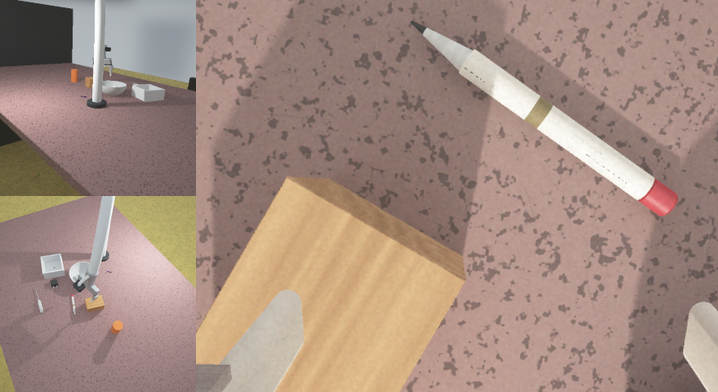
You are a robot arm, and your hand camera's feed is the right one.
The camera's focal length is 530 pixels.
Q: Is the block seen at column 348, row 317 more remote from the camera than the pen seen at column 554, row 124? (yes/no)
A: No
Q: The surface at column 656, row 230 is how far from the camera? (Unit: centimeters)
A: Around 21.3 centimeters
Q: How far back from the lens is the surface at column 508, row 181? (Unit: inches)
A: Around 8.4 inches
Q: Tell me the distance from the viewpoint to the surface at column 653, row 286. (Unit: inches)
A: Around 8.4 inches
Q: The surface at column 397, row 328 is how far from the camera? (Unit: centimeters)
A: Around 15.9 centimeters
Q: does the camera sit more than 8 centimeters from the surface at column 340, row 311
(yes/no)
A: Yes
